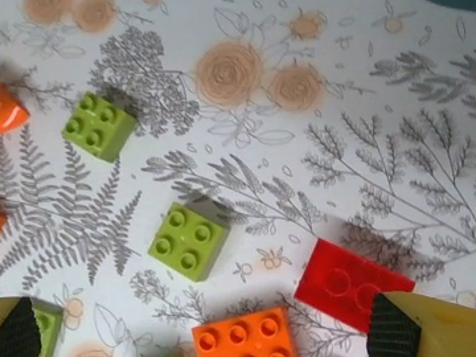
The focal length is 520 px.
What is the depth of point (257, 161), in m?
0.293
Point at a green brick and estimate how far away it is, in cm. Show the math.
Pixel: (98, 126)
Endpoints: (73, 112), (124, 142)
Apparent size = sqrt((124 - 73)^2 + (142 - 112)^2) = 59 px
Actual size ≈ 3.6 cm
Depth = focal length * actual size / apparent size = 520 * 3.6 / 59 = 31.7 cm
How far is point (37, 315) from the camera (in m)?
0.299
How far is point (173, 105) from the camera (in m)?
0.317
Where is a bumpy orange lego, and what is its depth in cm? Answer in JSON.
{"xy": [242, 351], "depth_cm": 25.3}
